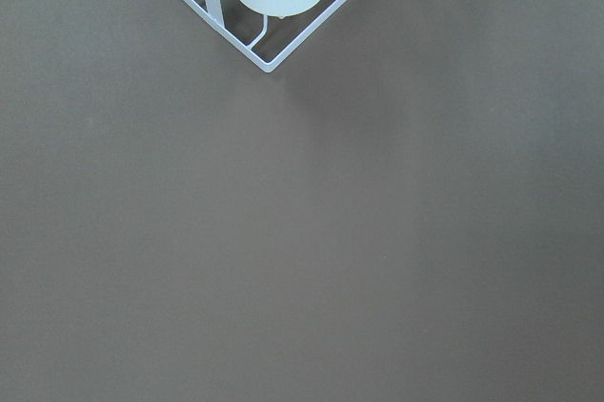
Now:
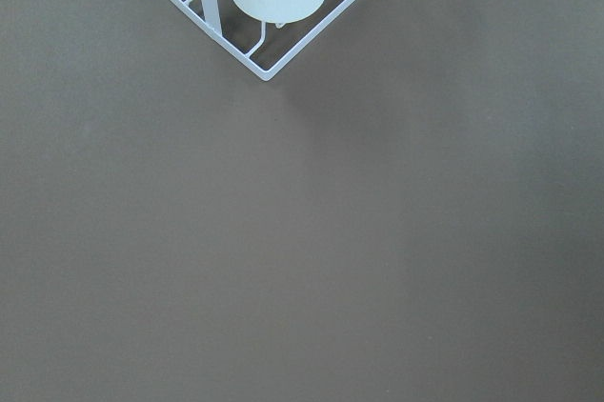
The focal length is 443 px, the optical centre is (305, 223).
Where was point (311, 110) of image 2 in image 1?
[312, 103]
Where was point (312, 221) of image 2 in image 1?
[313, 213]
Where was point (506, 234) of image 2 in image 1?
[505, 228]
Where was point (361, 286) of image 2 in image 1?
[360, 278]
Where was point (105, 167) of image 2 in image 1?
[109, 159]
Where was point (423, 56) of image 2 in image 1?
[426, 47]
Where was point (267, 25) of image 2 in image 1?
[268, 18]
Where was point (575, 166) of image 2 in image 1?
[578, 159]
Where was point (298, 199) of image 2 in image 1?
[299, 192]
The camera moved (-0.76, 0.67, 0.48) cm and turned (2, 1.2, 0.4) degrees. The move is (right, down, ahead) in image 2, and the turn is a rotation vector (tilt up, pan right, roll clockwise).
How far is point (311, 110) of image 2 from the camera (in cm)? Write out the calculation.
In image 1: (312, 103)
Lens distortion: small
Without the rotation = (312, 103) rotated by (-2, -1.2, -0.4) degrees = (302, 119)
Disparity in x = 302 - 311 = -9 px, too small to triangulate
Depth ~ 40.1 cm
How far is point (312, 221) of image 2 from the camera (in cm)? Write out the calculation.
In image 1: (313, 213)
Lens distortion: small
Without the rotation = (313, 213) rotated by (-2, -1.2, -0.4) degrees = (304, 228)
Disparity in x = 304 - 312 = -8 px, too small to triangulate
Depth ~ 37.6 cm
